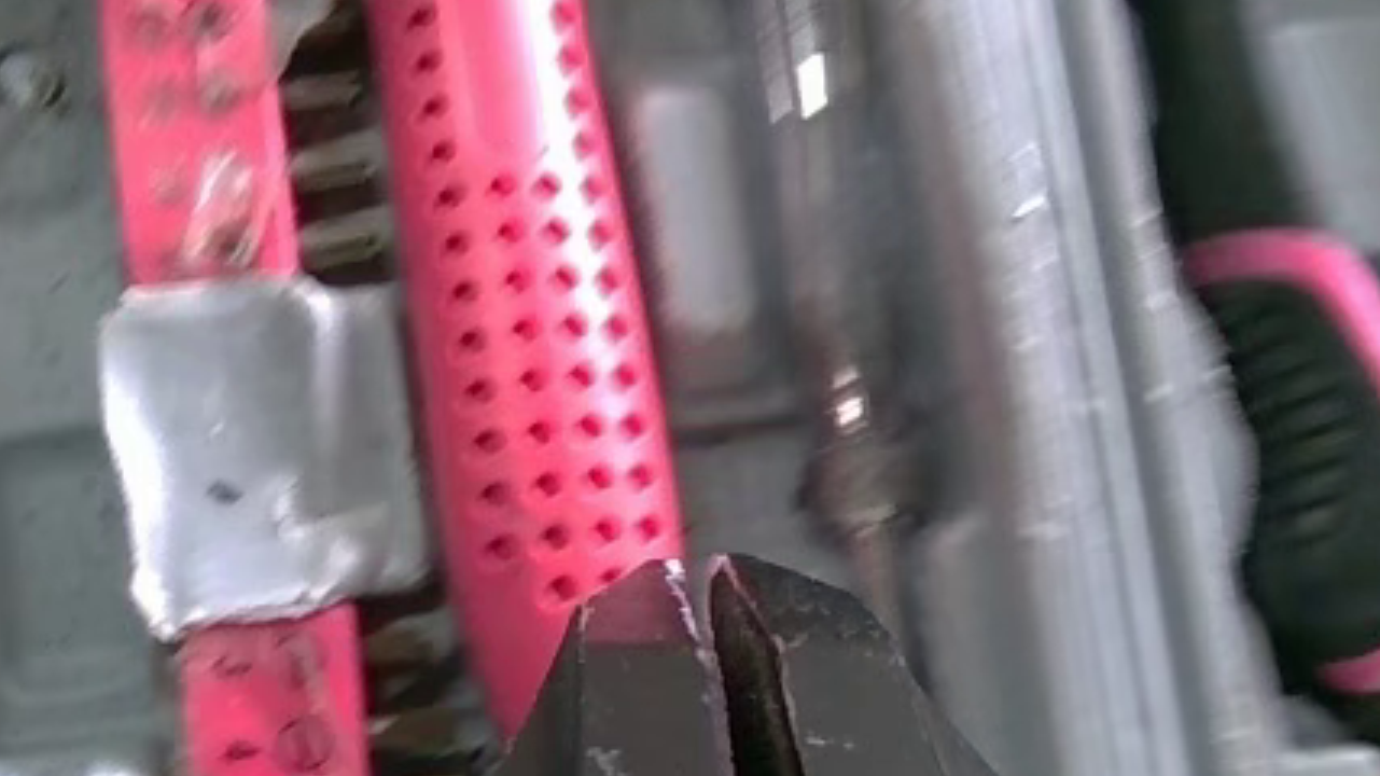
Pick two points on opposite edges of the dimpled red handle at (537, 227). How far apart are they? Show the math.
Physical size ≈ 2.1 cm
Opposite edges: (404, 250), (620, 213)
Size in pixels = √((620 − 404)² + (250 − 213)²) = 219 px
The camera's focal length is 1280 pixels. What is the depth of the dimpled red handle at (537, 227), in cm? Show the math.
Distance = focal length × physical size / size in pixels = 1280 × 2.1 / 219 = 12.3 cm
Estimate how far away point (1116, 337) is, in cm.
11.8
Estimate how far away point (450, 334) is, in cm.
11.8
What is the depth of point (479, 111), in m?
0.118
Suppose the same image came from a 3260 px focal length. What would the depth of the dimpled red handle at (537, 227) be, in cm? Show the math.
Distance = focal length × physical size / size in pixels = 3260 × 2.1 / 219 = 31.3 cm
